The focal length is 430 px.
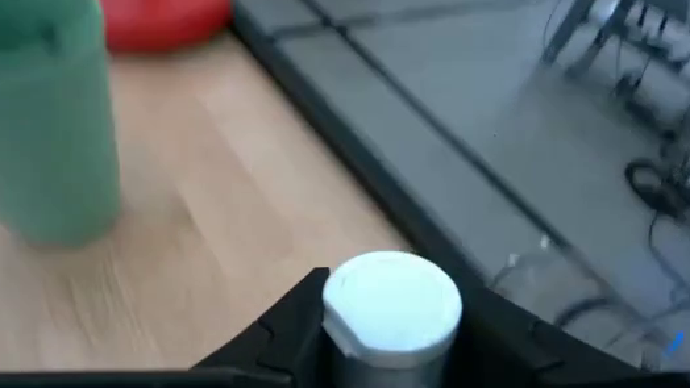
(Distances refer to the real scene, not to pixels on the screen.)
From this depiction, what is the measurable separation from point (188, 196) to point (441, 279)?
0.226 m

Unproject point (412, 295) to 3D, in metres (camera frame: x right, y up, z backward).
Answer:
(0.013, -0.019, -0.081)

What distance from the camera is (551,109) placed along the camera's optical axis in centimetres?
206.5

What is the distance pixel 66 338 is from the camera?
0.203 meters

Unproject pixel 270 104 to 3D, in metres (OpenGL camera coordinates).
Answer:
(-0.061, 0.073, -0.351)

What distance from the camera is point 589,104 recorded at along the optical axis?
217.5 cm

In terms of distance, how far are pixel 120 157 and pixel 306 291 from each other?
246mm

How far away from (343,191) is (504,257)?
1256 mm

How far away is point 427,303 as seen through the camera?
3.12 inches

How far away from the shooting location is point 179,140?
11.97 inches

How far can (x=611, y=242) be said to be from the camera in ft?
5.184

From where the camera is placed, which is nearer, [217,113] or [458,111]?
[217,113]

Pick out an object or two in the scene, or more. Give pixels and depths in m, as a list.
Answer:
- white-capped bottle [391, 317]: 0.076 m

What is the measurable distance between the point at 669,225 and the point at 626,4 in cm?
116.8

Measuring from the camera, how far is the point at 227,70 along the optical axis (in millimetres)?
367

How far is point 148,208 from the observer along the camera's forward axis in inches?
10.31

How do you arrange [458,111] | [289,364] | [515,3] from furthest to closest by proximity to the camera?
[515,3], [458,111], [289,364]

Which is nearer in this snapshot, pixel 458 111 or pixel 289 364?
pixel 289 364
